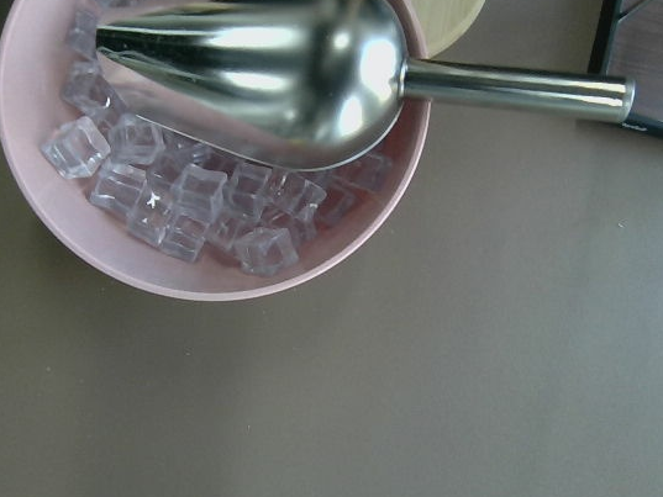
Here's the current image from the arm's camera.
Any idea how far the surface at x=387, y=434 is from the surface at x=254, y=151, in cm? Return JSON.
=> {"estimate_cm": 19.5}
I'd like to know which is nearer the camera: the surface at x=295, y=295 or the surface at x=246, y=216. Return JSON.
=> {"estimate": "surface at x=246, y=216"}
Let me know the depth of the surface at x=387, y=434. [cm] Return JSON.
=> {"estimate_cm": 35.4}
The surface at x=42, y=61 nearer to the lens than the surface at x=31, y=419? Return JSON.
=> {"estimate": true}
